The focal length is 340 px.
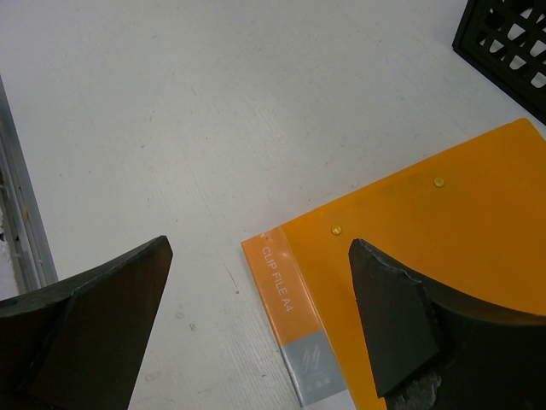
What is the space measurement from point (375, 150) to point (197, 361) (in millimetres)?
230

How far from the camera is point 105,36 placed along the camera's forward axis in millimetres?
411

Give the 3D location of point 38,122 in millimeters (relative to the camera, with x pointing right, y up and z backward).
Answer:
(-280, 104, -394)

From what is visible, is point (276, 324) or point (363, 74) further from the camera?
point (363, 74)

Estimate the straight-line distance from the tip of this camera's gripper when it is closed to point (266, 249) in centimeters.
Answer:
11.9

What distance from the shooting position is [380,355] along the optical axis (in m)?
0.11

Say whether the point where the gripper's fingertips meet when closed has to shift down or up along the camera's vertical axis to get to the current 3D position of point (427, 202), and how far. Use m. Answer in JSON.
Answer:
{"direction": "up", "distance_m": 0.023}

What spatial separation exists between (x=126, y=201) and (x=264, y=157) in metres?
0.14

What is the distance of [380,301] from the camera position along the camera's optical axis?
110 millimetres

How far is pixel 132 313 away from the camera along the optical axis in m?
0.11

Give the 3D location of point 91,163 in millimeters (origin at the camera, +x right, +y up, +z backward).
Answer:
(-195, 50, -356)

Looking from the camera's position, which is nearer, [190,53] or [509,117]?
[509,117]

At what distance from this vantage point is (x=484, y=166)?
253 mm

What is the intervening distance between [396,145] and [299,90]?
0.11m

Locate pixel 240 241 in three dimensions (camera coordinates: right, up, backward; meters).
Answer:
(-0.029, -0.027, -0.291)

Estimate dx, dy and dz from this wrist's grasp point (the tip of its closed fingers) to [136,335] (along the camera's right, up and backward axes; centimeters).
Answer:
(-4.1, -2.7, 3.5)

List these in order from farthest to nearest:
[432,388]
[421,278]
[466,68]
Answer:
[466,68]
[421,278]
[432,388]

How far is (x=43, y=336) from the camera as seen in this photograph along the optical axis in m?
0.07

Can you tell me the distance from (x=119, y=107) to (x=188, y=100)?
0.09 m

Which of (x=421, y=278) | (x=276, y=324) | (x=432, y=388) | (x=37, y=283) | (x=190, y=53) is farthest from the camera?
(x=190, y=53)

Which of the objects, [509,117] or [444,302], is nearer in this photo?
[444,302]

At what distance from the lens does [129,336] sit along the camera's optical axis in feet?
0.36

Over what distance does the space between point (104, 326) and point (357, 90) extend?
0.935 feet

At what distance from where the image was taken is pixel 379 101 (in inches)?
11.73

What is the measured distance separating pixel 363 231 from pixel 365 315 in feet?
0.45

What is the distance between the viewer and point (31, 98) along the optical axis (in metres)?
0.41

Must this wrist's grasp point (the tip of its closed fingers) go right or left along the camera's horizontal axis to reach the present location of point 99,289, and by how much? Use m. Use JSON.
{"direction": "left", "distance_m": 0.041}
